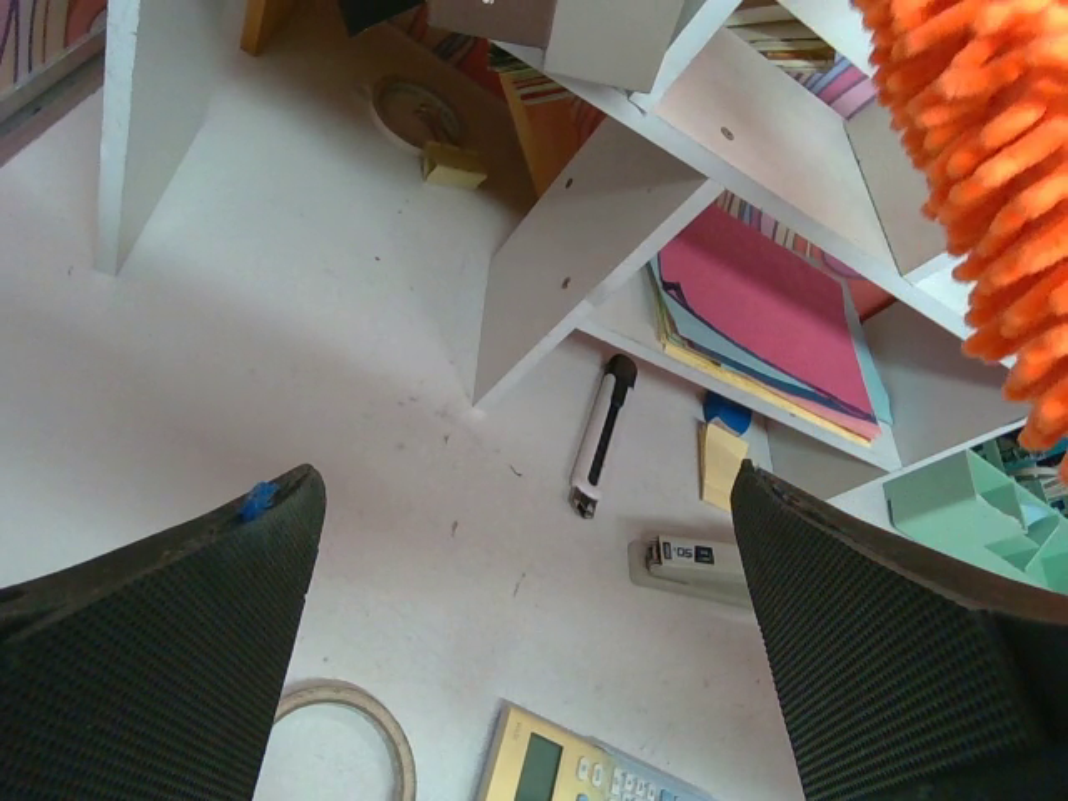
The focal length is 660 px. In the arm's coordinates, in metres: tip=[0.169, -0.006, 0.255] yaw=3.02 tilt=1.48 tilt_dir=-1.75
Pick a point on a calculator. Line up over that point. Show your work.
Calculator: pixel (539, 760)
Where the gripper would land: (270, 672)
Error right in the picture ≈ 0.150 m
Error up in the picture ≈ -0.033 m
Picture right, in the arm's axes = (cos(yaw), sin(yaw)) = (cos(3.02), sin(3.02)) = (-0.993, 0.121)
Picture up, in the arm's axes = (-sin(yaw), cos(yaw)) = (-0.121, -0.993)
Move = error right × picture right + error up × picture up = 0.150 × (-0.993, 0.121) + (-0.033) × (-0.121, -0.993) = (-0.145, 0.051) m
Goal = tip + move = (0.169, -0.006) + (-0.145, 0.051) = (0.024, 0.045) m
Length of the move = √((-0.145)² + 0.051²) = 0.154 m
Lined up to begin with (within 0.02 m)? 0.154 ≥ 0.02, so no
